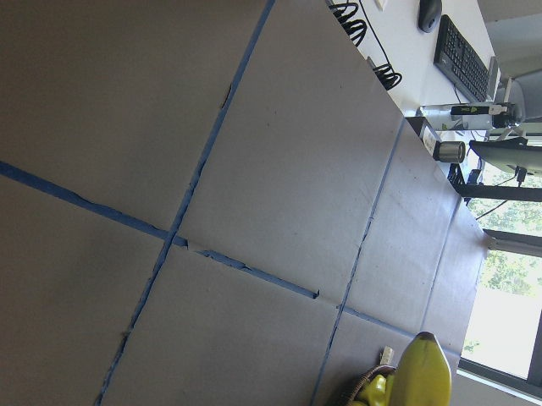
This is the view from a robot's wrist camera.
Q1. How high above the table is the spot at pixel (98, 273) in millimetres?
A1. 0

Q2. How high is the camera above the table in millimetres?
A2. 373

